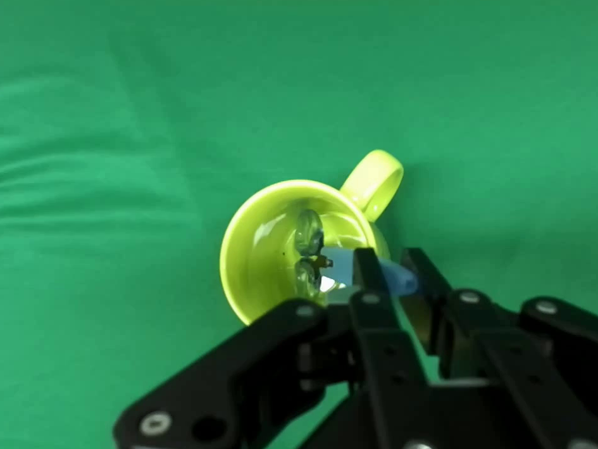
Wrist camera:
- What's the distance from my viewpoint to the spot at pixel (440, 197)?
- 32.3 cm
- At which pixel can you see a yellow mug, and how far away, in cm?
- (248, 249), 27.5 cm
